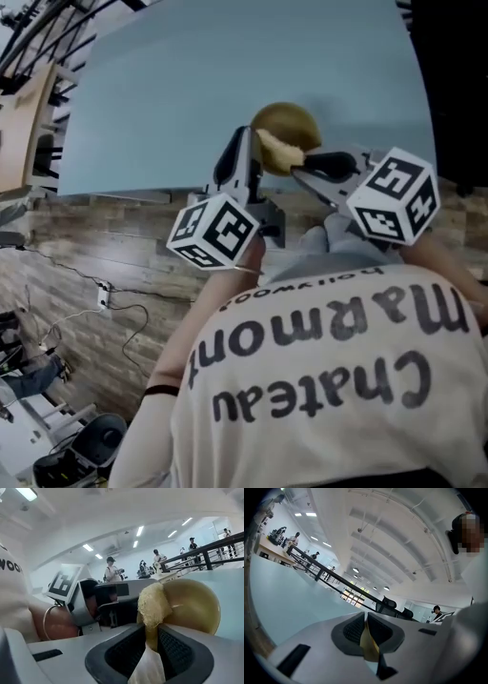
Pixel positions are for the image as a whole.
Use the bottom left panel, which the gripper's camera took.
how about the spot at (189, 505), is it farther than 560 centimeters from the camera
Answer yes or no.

No

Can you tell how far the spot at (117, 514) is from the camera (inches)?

Close to 98.1 inches.

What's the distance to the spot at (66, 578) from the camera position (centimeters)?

16.8 centimeters.

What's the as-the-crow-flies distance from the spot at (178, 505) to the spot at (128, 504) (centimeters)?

Just about 187.4 centimeters.

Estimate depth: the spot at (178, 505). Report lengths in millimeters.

The depth is 2329 millimeters.

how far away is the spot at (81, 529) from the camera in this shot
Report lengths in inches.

The camera is 103.5 inches from the spot at (81, 529).

